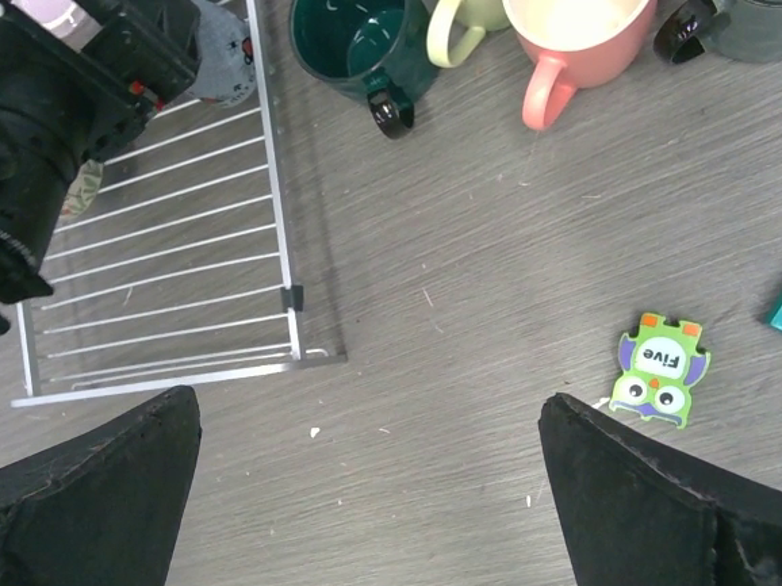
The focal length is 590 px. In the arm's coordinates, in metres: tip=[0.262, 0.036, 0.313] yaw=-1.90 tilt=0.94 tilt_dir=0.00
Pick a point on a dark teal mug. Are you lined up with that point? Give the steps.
Dark teal mug: pixel (356, 37)
Spot straight below the gripper: (541, 354)
Offset right in the picture ~ -0.135 m
Offset up in the picture ~ 0.244 m
Picture right, in the arm's axes = (cos(yaw), sin(yaw)) = (cos(-1.90), sin(-1.90)) = (-0.323, -0.946)
Picture up, in the arm's axes = (-sin(yaw), cos(yaw)) = (0.946, -0.323)
Move = offset right * picture right + offset up * picture up = -0.135 * (-0.323, -0.946) + 0.244 * (0.946, -0.323) = (0.274, 0.049) m
Goal = tip + move = (0.262, 0.036) + (0.274, 0.049) = (0.536, 0.085) m
Length of the move = sqrt(0.274**2 + 0.049**2) = 0.278 m
Lined up (within 0.02 m)? 0.278 >= 0.02, so no
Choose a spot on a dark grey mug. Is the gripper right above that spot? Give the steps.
Dark grey mug: pixel (755, 30)
Spot straight below the gripper: (541, 354)
Offset right in the picture ~ 0.124 m
Offset up in the picture ~ 0.183 m
Picture right, in the arm's axes = (cos(yaw), sin(yaw)) = (cos(-1.90), sin(-1.90)) = (-0.323, -0.946)
Picture up, in the arm's axes = (-sin(yaw), cos(yaw)) = (0.946, -0.323)
Move = offset right * picture right + offset up * picture up = 0.124 * (-0.323, -0.946) + 0.183 * (0.946, -0.323) = (0.133, -0.176) m
Goal = tip + move = (0.262, 0.036) + (0.133, -0.176) = (0.395, -0.140) m
Length of the move = sqrt(0.133**2 + (-0.176)**2) = 0.221 m
Lined up (within 0.02 m)? 0.221 >= 0.02, so no
